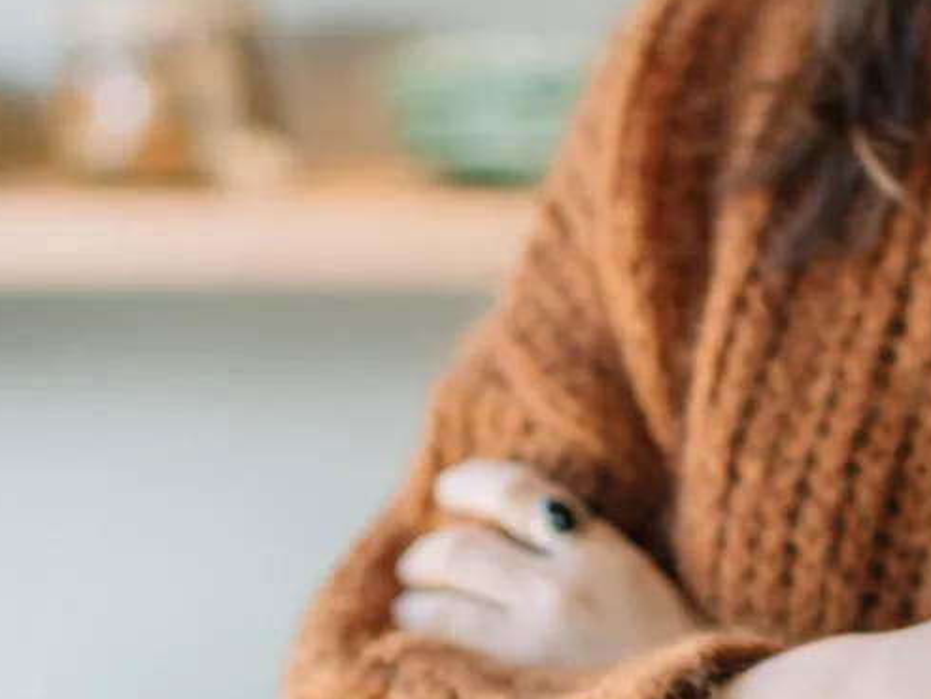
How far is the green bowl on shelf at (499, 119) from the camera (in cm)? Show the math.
Endpoints: (384, 88), (583, 88)
True size ≈ 8.8 cm
Size in the image = 583 - 384 = 199 px
Focal length ≈ 6310 px
Depth = focal length · true size / size in the image = 6310 · 8.8 / 199 = 279.0 cm
